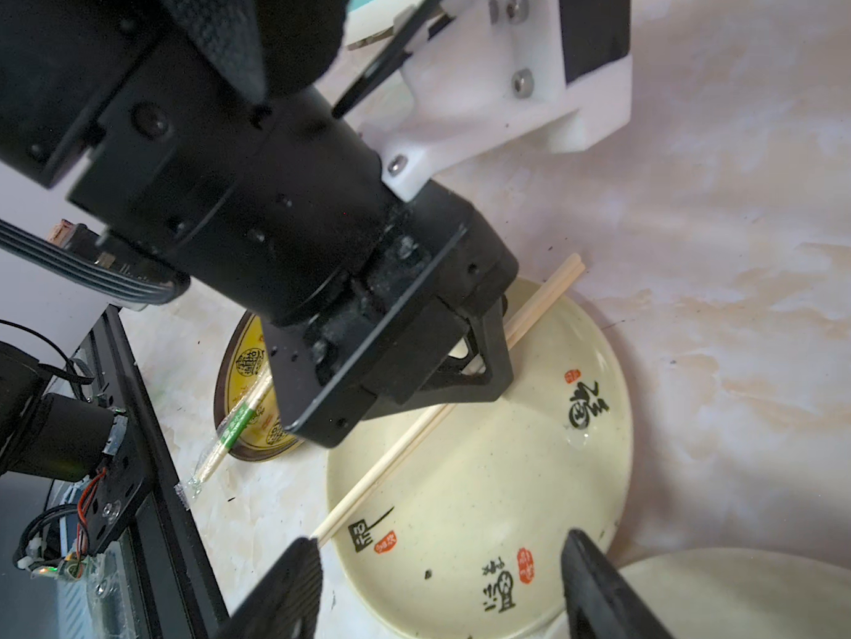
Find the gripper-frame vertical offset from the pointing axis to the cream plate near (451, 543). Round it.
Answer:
Shift 7 cm down.
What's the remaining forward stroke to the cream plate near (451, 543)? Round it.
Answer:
6 cm more.
